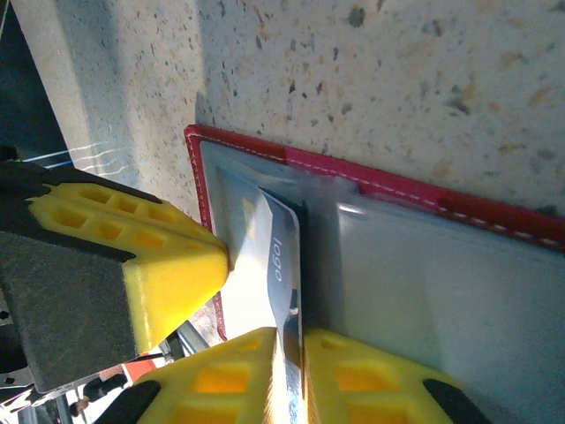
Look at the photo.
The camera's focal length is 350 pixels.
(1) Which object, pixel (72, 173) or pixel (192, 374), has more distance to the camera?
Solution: Pixel (72, 173)
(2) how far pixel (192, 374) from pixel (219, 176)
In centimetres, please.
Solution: Around 6.9 cm
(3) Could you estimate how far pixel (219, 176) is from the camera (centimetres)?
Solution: Around 12.0 cm
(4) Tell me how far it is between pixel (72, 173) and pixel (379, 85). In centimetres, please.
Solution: Around 11.7 cm
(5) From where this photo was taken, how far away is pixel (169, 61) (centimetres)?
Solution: Around 12.8 cm
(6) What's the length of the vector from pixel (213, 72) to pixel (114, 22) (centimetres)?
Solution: Around 9.2 cm
